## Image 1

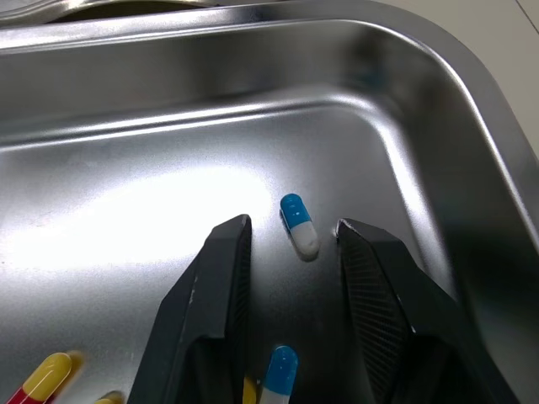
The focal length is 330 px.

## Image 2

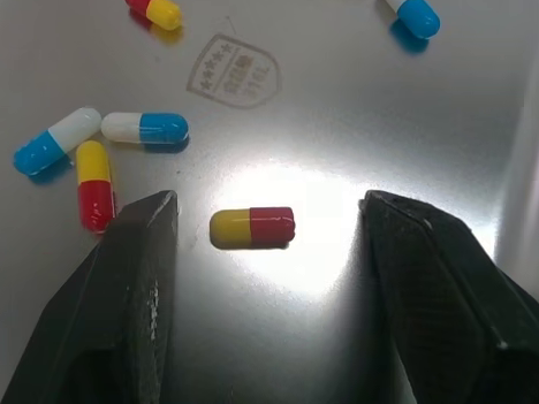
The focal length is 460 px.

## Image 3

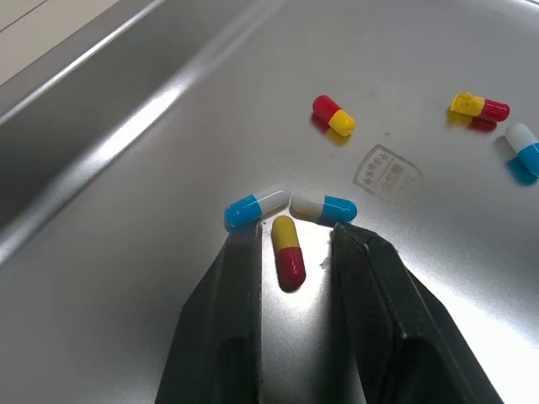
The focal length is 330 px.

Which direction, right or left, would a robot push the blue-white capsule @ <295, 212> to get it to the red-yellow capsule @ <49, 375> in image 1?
Left
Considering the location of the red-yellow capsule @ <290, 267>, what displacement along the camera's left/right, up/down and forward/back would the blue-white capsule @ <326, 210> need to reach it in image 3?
1.2 cm left, 1.6 cm down, 0.9 cm back
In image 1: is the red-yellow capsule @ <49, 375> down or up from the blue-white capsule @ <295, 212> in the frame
Down
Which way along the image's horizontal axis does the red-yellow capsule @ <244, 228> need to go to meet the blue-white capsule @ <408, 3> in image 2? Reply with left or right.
Right
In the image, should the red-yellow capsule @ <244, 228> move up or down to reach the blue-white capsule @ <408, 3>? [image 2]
Up
